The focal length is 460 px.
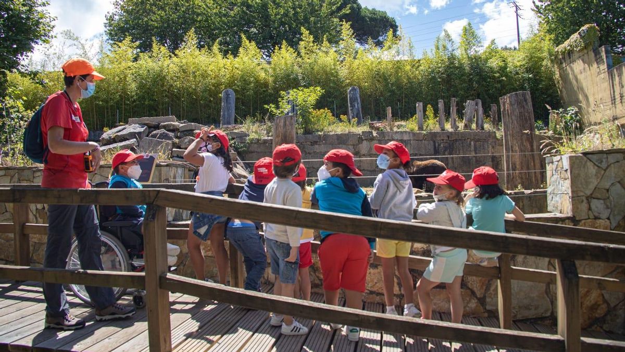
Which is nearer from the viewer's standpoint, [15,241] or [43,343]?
[43,343]

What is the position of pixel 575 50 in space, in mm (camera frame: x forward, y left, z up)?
(14688, -8497, 4051)

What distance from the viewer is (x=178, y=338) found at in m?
2.73

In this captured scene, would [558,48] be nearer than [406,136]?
No

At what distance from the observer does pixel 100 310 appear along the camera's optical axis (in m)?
2.94

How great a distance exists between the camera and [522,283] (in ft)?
13.1

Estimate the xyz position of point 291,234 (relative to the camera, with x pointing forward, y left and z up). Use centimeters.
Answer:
(280, 13, -36)

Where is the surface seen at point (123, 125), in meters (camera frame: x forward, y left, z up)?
(12.85, 5.33, 1.41)

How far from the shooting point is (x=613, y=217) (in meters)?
4.57

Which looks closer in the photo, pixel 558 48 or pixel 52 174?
pixel 52 174

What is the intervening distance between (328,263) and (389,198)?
740 mm

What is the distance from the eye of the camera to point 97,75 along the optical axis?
3.00 metres

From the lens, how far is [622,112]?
11.9 meters

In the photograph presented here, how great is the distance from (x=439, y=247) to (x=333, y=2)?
90.4 ft

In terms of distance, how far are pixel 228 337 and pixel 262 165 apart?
1258 millimetres

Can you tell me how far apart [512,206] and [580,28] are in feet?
56.1

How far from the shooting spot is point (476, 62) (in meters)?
17.6

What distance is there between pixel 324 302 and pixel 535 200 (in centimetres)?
313

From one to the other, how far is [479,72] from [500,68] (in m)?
0.85

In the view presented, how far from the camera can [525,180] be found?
231 inches

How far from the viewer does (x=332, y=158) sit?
9.94ft

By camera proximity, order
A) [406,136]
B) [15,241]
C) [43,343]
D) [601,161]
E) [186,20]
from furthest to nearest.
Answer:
[186,20] → [406,136] → [601,161] → [15,241] → [43,343]

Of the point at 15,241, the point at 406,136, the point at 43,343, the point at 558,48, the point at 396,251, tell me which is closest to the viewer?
the point at 43,343
